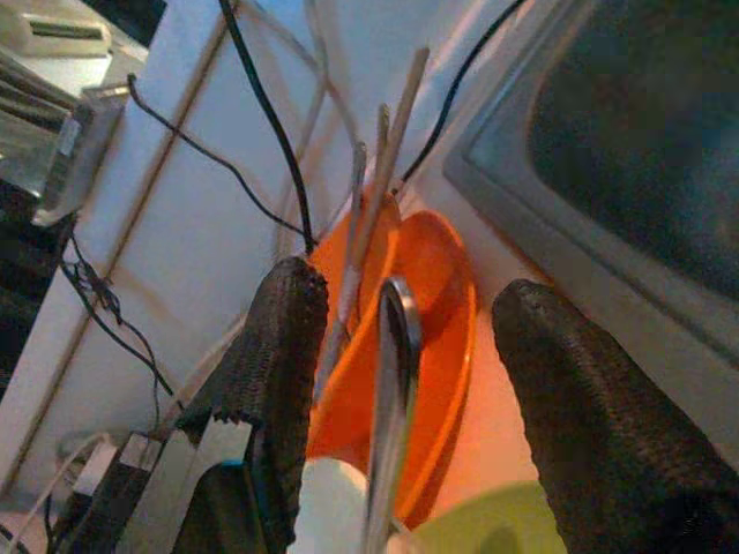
If I'm looking through this camera, how far away is pixel (127, 38)? Round it.
The camera is 41 cm from pixel (127, 38).

Give me the depth of pixel (422, 272). Round it.
28 cm.

how far past pixel (589, 49) is pixel (293, 227), depth-wise
Round it.
Looks like 13 cm.

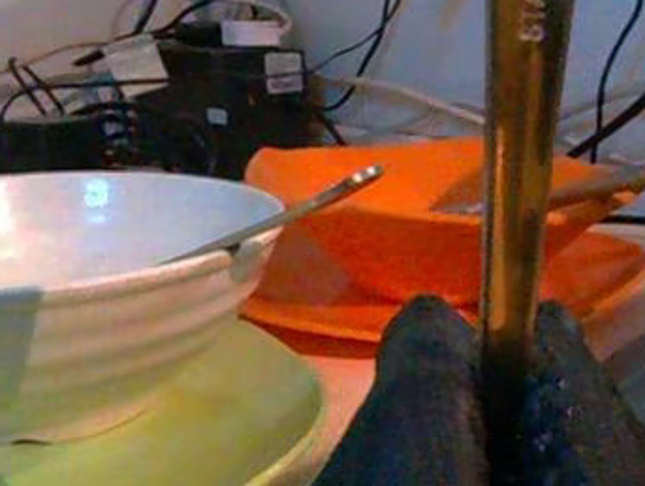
If I'm looking through this camera, how far away is the orange plate at (341, 319)? Round it.
The camera is 33 cm from the orange plate at (341, 319).

Give me the depth of the stainless utensil handle at (531, 61). Round it.
7 cm.

how far past pixel (70, 324) is pixel (234, 379), depth-wise
Round it.
Looks like 7 cm.

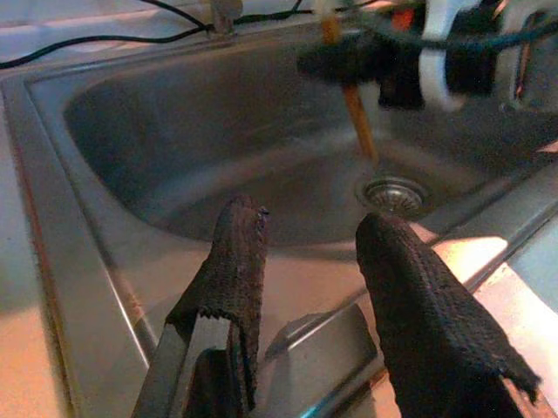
If I'm looking through this camera, how far away is the drain at (392, 192)? Round it.
The camera is 51 cm from the drain at (392, 192).

Give me the depth of pixel (414, 262). Round it.
7 cm.

how far past pixel (436, 19) is pixel (257, 145), depth-wise
Round it.
Looks like 33 cm.

